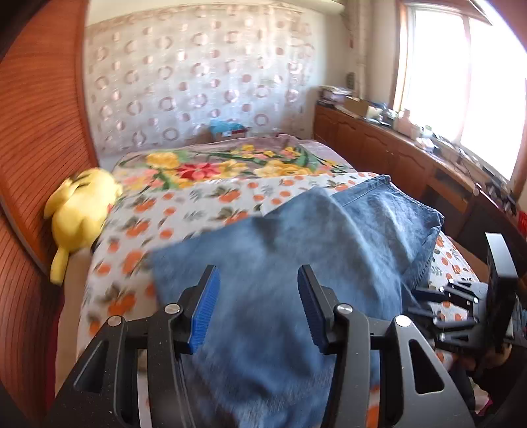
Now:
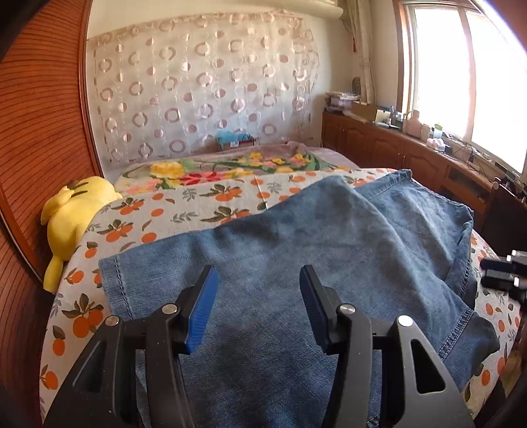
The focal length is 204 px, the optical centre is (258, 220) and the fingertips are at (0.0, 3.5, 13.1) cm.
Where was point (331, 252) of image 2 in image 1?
[312, 247]
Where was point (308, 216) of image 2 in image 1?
[297, 218]
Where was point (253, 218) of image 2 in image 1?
[253, 221]
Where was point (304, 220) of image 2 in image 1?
[294, 221]
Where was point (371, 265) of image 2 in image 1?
[341, 258]
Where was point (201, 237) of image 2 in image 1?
[211, 237]
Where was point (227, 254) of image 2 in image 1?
[228, 253]
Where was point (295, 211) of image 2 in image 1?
[286, 217]
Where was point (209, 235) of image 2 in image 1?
[217, 235]
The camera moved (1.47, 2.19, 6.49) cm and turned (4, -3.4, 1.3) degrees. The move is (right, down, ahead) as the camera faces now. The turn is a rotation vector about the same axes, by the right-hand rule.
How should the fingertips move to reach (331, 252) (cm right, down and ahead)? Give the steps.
Match in image 1: (312, 247)
Lens distortion: small
With the camera's turn undone = (312, 247) rotated by (-4, 3.4, -1.3) degrees = (327, 261)
Shift in y = 261 − 252 = 9 px, too small to triangulate
Depth by eye ≈ 16.1 cm
Right of the camera ≈ 6.1 cm
Down from the camera ≈ 2.6 cm
From the fingertips = (right, down, depth) − fingertips = (6.1, 2.6, 16.1) − (0.0, 3.5, 13.1) = (6.1, -0.9, 3.0) cm
Between the fingers? no
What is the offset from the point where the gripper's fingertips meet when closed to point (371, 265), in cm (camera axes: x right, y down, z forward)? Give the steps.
Match in image 1: (341, 258)
Lens distortion: too large to triangulate
Depth by eye ≈ 14.6 cm
Right of the camera ≈ 9.3 cm
Down from the camera ≈ 3.6 cm
From the fingertips = (right, down, depth) − fingertips = (9.3, 3.6, 14.6) − (0.0, 3.5, 13.1) = (9.3, 0.1, 1.5) cm
Between the fingers? no
